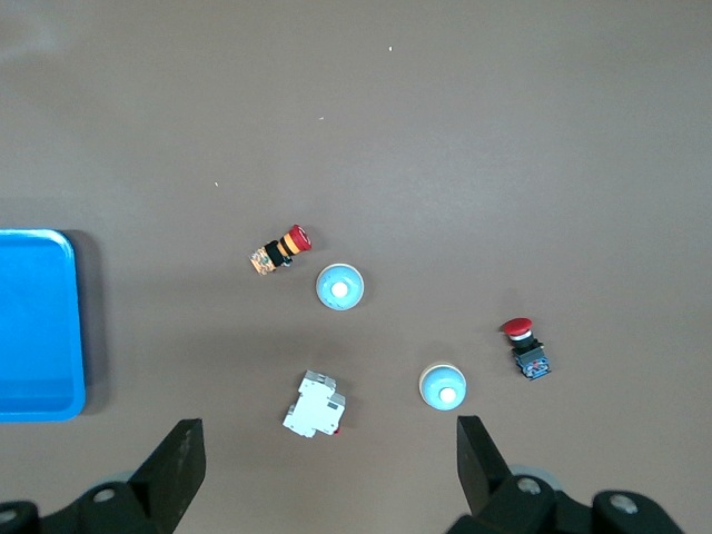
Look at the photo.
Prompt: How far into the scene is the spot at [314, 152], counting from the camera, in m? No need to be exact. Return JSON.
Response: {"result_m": 0.57}

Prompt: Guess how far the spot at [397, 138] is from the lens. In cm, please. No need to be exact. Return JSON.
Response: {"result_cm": 57}

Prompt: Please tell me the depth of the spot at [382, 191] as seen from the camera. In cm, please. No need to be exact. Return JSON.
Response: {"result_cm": 58}

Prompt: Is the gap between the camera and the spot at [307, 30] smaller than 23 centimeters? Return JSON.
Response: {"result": false}

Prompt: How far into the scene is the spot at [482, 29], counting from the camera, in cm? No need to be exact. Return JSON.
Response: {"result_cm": 55}

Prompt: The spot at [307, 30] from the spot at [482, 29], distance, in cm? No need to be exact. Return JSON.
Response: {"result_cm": 23}

